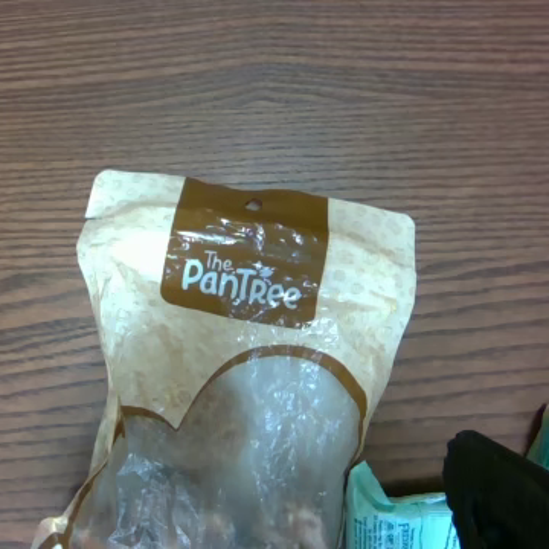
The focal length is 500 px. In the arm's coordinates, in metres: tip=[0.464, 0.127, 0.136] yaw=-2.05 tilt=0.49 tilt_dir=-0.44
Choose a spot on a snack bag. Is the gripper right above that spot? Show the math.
Snack bag: pixel (252, 351)
Where the gripper would land: (214, 372)
Offset right in the picture: about 0.017 m
Offset up in the picture: about 0.009 m
Picture right, in the arm's axes = (cos(yaw), sin(yaw)) = (cos(-2.05), sin(-2.05)) = (-0.461, -0.887)
Picture up, in the arm's axes = (-sin(yaw), cos(yaw)) = (0.887, -0.461)
Move = offset right * picture right + offset up * picture up = 0.017 * (-0.461, -0.887) + 0.009 * (0.887, -0.461) = (0.000, -0.019) m
New position = tip + move = (0.464, 0.127) + (0.000, -0.019) = (0.464, 0.108) m
Length of the move = sqrt(0.000^2 + (-0.019)^2) = 0.019 m
Lined up (within 0.02 m)? 0.019 < 0.02, so yes
